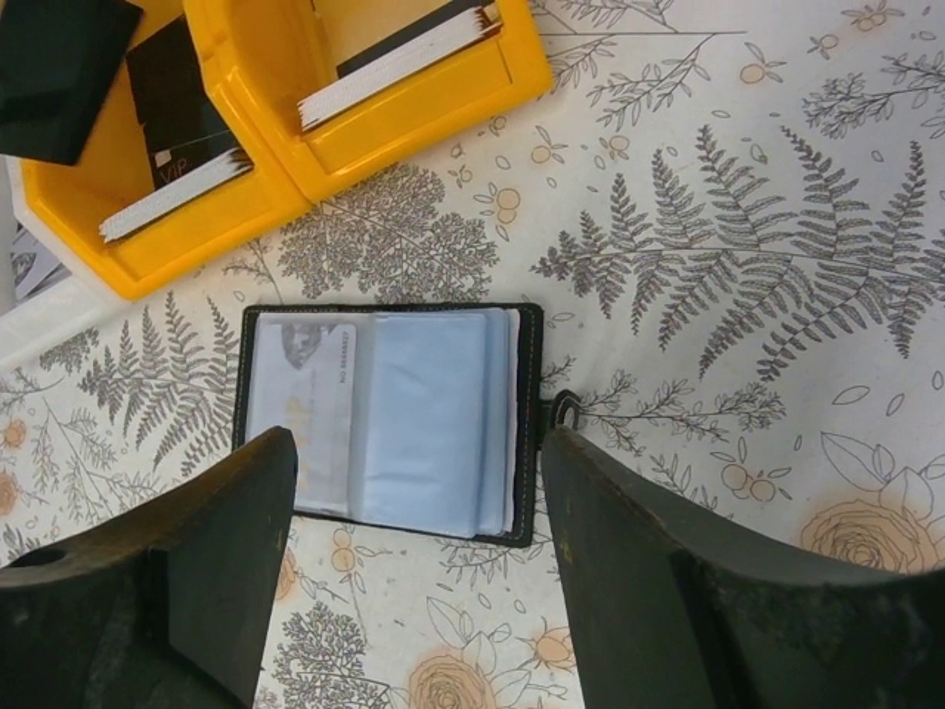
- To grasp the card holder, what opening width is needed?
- around 10.0 centimetres
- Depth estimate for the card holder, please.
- around 28.0 centimetres
